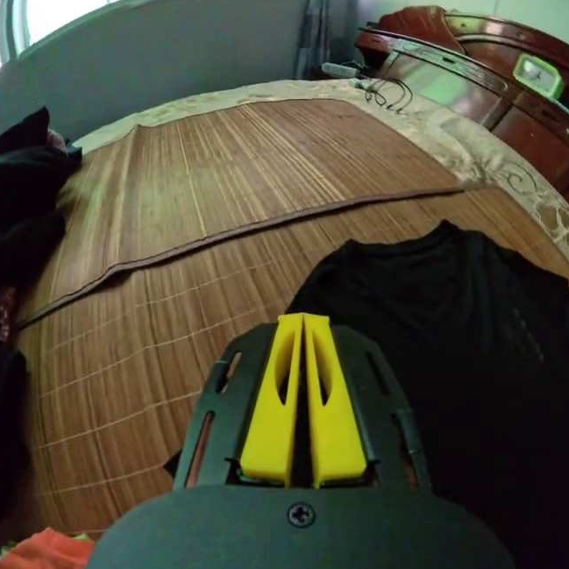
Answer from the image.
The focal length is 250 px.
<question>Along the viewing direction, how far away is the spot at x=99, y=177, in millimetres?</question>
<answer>Around 525mm.</answer>
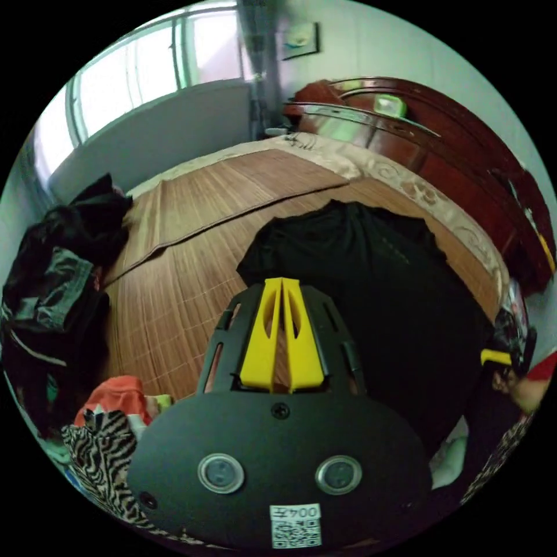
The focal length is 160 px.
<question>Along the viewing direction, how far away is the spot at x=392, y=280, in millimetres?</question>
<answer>Around 334mm.</answer>
